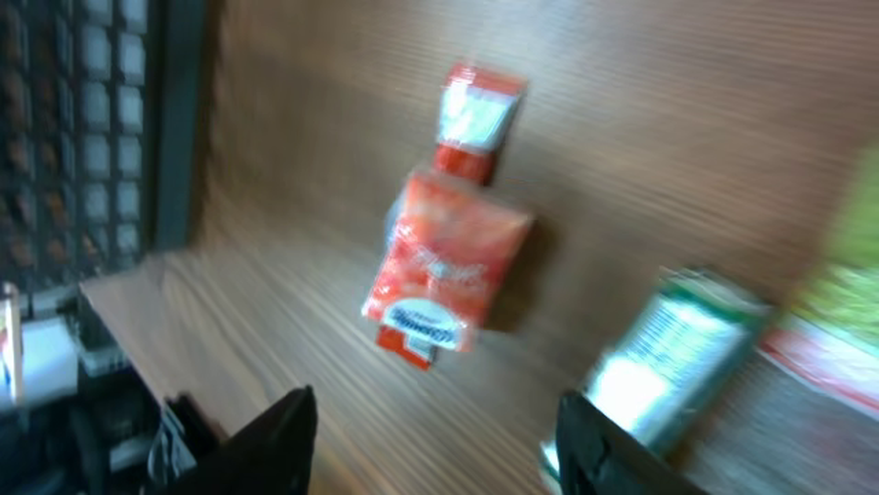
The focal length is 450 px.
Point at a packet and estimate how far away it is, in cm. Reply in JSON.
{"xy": [459, 233], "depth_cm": 18.4}
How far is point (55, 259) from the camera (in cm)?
33.2
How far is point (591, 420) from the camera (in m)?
0.076
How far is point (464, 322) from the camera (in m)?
0.197
